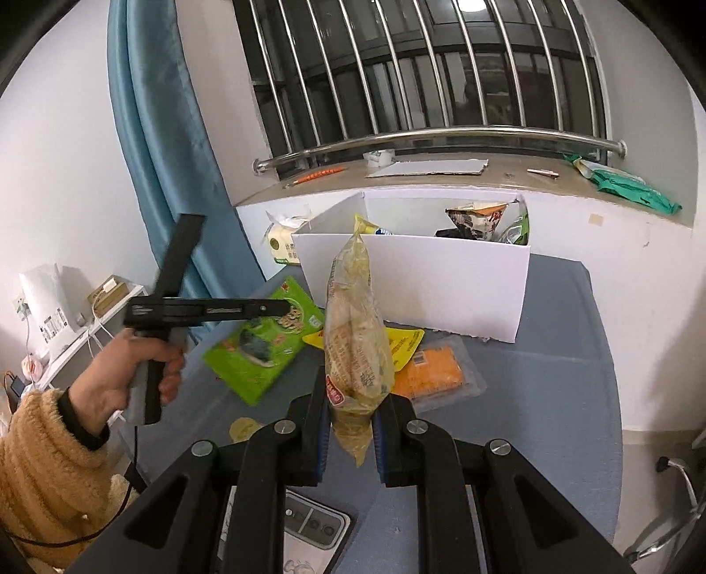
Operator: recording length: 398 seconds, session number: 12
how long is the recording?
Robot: the recording is 398 seconds long.
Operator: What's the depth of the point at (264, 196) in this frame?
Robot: approx. 29.0 inches
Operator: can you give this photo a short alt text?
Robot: a black gripper holds a clear-wrapped snack over a table with other packets and a white box, while a hand holds a black device on the left.
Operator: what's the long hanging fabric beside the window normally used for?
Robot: it's a curtain, used to cover the window for privacy or to block light.
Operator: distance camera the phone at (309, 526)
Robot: approx. 6.0 inches
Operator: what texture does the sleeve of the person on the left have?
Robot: soft and fluffy, like fleece
